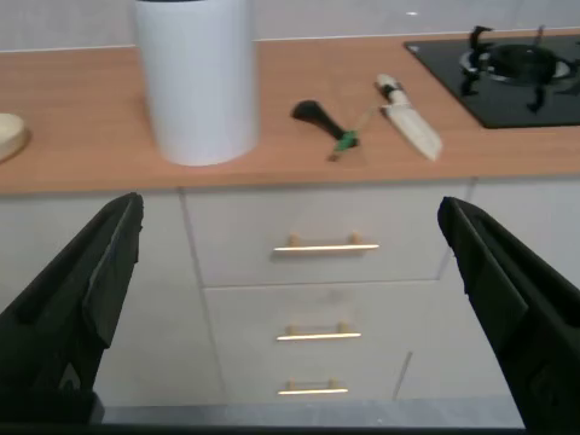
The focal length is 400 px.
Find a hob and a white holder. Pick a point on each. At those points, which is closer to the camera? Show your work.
Hob: pixel (556, 79), depth ≈ 59.7 cm
White holder: pixel (191, 79), depth ≈ 38.5 cm
Comparison: 38.5 < 59.7
Closer: white holder
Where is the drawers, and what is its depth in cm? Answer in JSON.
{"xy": [326, 247], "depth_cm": 51.3}
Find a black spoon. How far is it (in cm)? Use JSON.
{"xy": [317, 119], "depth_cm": 50.4}
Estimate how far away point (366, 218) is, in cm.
49.4
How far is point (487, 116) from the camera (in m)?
0.517
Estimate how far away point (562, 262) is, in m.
0.552
